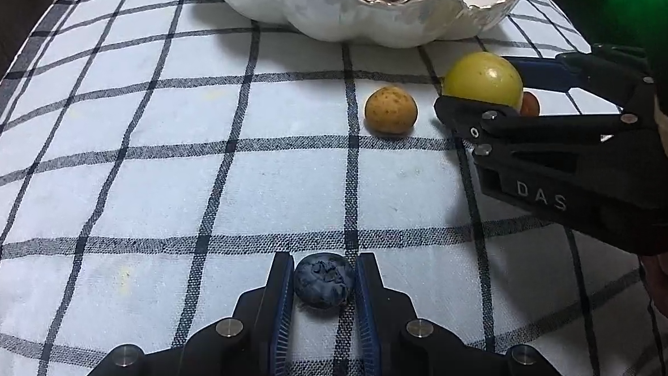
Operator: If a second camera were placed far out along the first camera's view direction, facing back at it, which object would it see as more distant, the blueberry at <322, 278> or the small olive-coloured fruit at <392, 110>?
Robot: The blueberry.
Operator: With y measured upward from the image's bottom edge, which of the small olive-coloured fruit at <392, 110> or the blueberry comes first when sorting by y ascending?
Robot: The blueberry.
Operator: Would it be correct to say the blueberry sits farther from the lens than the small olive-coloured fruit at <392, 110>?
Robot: No.
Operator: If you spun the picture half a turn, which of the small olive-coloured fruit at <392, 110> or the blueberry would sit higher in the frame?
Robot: The blueberry.
